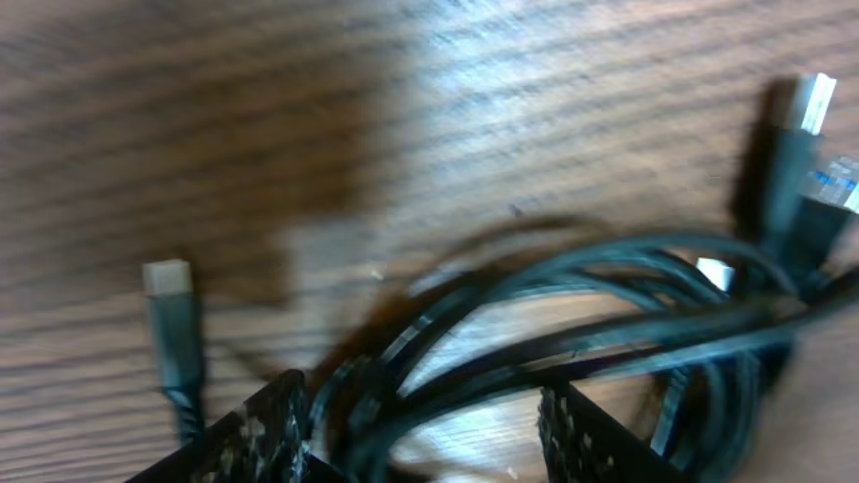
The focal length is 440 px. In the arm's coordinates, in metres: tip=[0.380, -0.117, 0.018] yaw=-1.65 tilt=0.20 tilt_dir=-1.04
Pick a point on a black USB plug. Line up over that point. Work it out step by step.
Black USB plug: at (175, 310)
Going straight down, the gripper lands at: (413, 339)
Gap right in the image ≈ -0.056 m
Gap up in the image ≈ 0.014 m
Image right, in the arm's axes = (cos(yaw), sin(yaw)) = (cos(-1.65), sin(-1.65)) = (-0.079, -0.997)
Image up, in the arm's axes = (-sin(yaw), cos(yaw)) = (0.997, -0.079)
Move = gap right × image right + gap up × image up = -0.056 × (-0.079, -0.997) + 0.014 × (0.997, -0.079) = (0.018, 0.055) m
Goal = tip + move = (0.380, -0.117) + (0.018, 0.055) = (0.398, -0.062) m
Length of the move = √(0.018² + 0.055²) = 0.058 m
Already lined up (within 0.02 m)? 0.058 ≥ 0.02, so no
